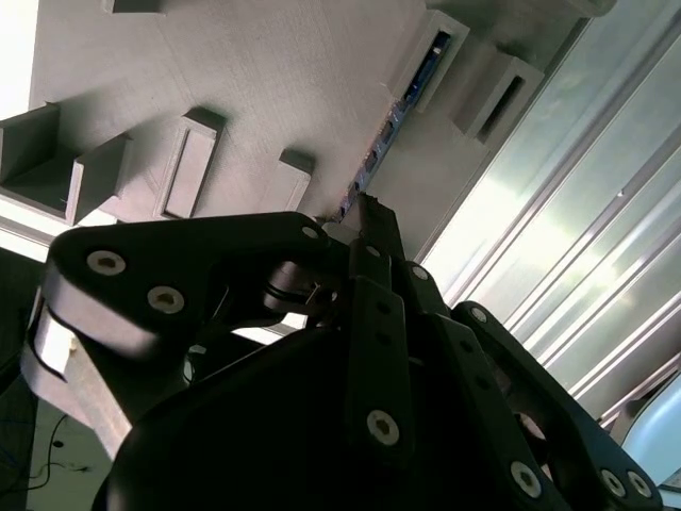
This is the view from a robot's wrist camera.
> I'd like the distance from the camera to the spot at pixel 204,210. Reply in plain English.
The spot at pixel 204,210 sits about 22.5 centimetres away.
> how far between the spot at pixel 515,264 and the spot at pixel 369,263
Reply in plain English.
I'd say 16.1 centimetres.
> Estimate the true distance between the spot at pixel 291,324 and the spot at pixel 204,210. Reply in plain English.
Roughly 9.2 centimetres.
